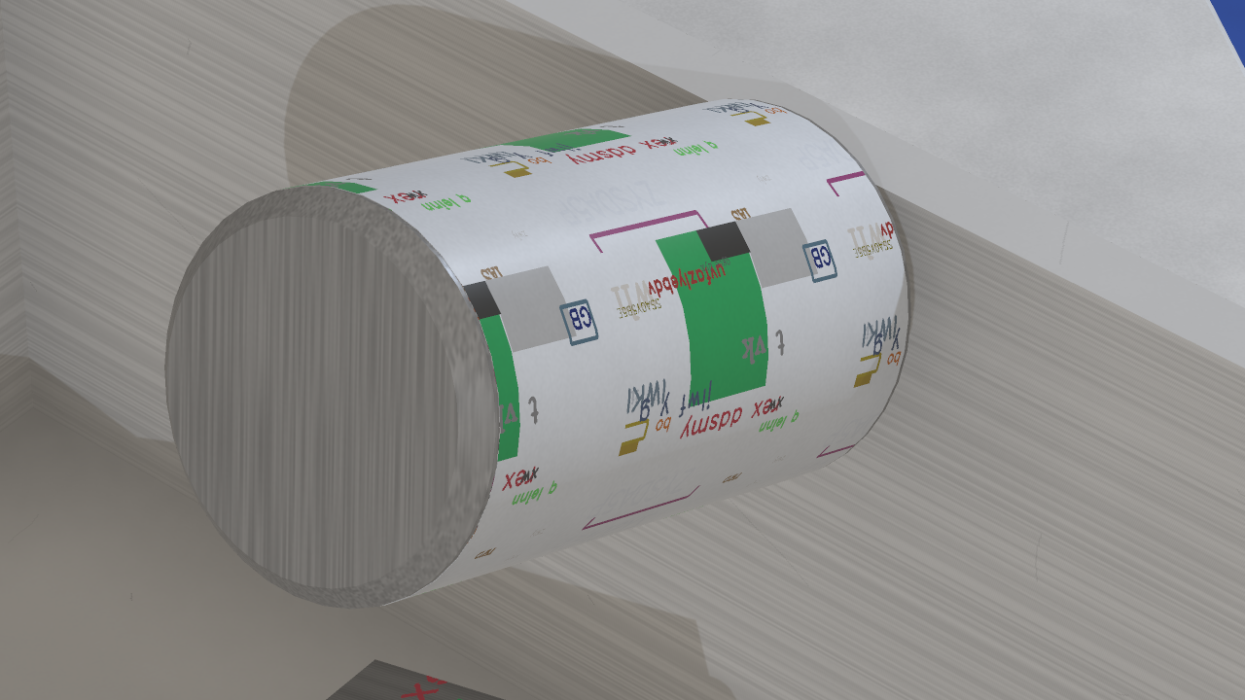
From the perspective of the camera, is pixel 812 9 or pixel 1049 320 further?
pixel 812 9

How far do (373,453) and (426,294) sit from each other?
0.090ft

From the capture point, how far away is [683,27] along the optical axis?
3.919 feet

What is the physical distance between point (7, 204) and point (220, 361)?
24.9 cm

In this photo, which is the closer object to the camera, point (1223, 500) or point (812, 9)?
point (1223, 500)

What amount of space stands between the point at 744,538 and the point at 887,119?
0.773 feet

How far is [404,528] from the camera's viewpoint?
0.792m

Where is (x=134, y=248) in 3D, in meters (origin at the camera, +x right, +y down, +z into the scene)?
(-0.097, -0.020, 1.032)

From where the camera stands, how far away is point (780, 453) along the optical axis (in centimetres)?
86.0

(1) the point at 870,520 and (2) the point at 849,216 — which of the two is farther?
(1) the point at 870,520

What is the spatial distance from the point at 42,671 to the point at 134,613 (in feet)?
0.078

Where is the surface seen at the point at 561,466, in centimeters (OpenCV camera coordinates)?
(-0.9, 1.8, 80.1)

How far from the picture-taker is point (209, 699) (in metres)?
1.021

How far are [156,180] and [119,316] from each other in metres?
0.043

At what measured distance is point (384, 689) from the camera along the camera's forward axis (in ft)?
3.046

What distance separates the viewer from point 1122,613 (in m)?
0.896

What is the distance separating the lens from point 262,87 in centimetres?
97.7

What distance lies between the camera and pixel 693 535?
963 mm

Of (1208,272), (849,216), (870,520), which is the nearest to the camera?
(849,216)

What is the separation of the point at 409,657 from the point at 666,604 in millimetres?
74

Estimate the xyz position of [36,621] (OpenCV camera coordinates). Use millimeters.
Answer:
(-117, 54, 1038)

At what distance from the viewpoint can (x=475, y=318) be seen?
30.84 inches

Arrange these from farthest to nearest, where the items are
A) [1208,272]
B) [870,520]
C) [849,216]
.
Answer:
1. [1208,272]
2. [870,520]
3. [849,216]
